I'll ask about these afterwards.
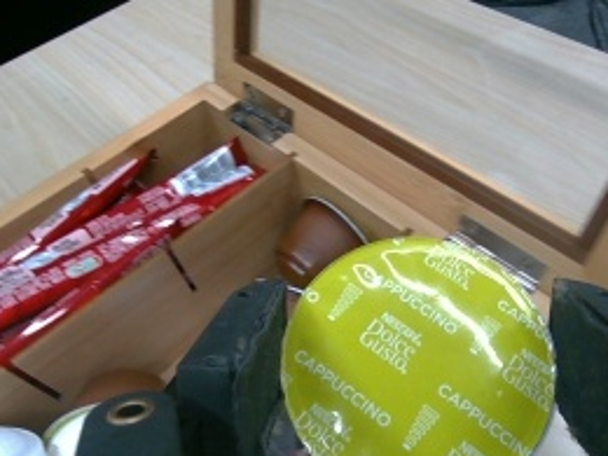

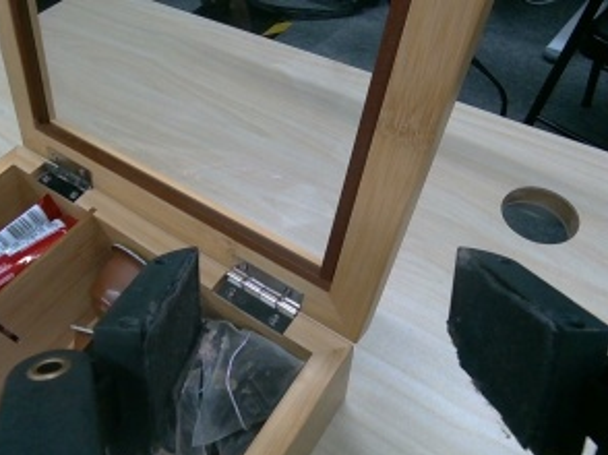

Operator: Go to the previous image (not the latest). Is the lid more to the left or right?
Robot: Right
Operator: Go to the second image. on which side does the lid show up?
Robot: Left
